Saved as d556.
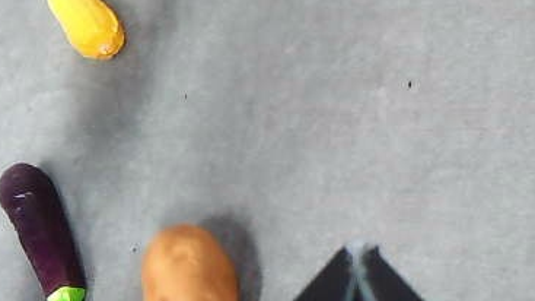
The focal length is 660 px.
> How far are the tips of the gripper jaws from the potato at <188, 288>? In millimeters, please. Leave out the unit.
345
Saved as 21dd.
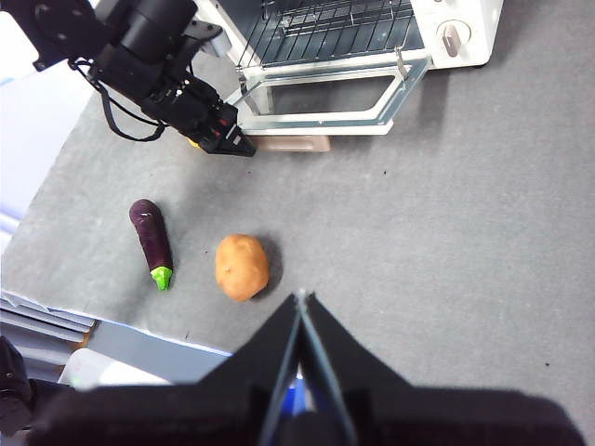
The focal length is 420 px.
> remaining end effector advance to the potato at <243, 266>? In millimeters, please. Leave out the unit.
325
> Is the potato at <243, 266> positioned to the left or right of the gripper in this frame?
left
